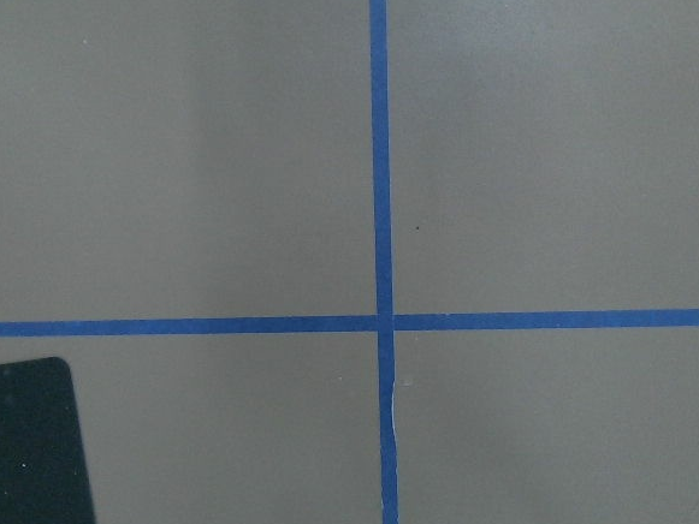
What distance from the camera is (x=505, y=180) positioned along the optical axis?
0.323m

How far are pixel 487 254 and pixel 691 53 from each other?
15.8cm

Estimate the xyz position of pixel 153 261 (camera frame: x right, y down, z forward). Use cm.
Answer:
(-12.4, 0.0, 35.5)

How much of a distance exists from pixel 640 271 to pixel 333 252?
0.178m

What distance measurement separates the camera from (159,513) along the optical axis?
0.363 metres

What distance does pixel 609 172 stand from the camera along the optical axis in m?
0.314

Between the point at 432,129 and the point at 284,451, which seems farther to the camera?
the point at 284,451

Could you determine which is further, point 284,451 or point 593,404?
point 284,451

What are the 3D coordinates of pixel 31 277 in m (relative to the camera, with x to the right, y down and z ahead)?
(-0.208, 0.010, 0.368)

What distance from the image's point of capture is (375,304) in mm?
337

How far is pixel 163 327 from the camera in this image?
1.168ft

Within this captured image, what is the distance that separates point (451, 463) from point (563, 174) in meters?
0.184

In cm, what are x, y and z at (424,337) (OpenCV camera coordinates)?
(4.5, 4.5, 33.4)

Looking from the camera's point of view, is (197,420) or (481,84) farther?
(197,420)

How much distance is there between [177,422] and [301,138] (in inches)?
7.74

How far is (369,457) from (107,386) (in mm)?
176

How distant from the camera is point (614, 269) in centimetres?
31.7

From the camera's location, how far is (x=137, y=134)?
354mm

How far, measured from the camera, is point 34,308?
369 millimetres

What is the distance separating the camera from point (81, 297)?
36.4 centimetres

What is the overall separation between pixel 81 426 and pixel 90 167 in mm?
169
